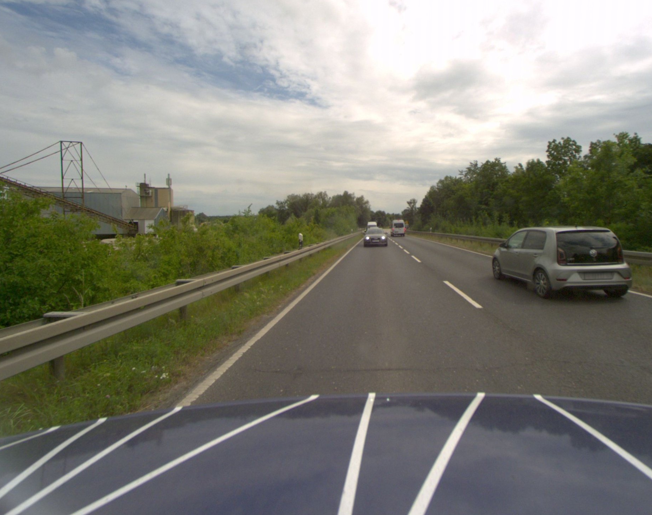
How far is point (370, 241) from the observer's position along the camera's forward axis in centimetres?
2436

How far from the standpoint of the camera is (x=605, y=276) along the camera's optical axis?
13.8 ft

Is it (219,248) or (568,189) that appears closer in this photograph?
(219,248)

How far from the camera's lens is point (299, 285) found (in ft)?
30.0

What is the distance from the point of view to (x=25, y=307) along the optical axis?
505 centimetres

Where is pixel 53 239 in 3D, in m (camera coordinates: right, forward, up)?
(-4.18, 5.77, 0.32)

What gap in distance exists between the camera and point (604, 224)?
11.7 meters

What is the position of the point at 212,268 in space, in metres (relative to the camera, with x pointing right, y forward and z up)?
(-3.10, 9.82, -0.29)

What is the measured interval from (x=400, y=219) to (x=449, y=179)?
25.1 meters

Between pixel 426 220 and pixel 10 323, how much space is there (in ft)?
180

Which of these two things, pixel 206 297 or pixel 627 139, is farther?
pixel 627 139

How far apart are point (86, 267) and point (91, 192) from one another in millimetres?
99632

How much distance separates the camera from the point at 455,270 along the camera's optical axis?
1127 cm

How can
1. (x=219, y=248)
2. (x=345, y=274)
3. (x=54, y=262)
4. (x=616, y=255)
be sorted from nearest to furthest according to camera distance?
(x=616, y=255)
(x=54, y=262)
(x=219, y=248)
(x=345, y=274)

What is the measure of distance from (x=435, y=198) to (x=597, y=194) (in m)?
54.7

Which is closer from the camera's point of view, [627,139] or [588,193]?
[588,193]

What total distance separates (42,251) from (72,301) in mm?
938

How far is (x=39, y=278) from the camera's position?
4.53 m

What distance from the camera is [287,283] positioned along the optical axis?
30.2ft

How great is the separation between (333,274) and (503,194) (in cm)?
3231

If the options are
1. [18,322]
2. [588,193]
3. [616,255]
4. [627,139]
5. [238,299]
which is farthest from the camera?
[627,139]

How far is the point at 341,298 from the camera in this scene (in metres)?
7.74

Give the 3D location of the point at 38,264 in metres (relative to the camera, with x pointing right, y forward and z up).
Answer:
(-3.89, 5.14, -0.07)
